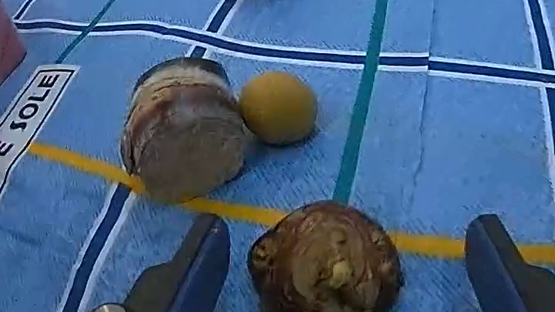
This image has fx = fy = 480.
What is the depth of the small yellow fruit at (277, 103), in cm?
16.4
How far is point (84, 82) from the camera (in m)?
0.20
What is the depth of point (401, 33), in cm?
21.0
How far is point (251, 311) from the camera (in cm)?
12.7
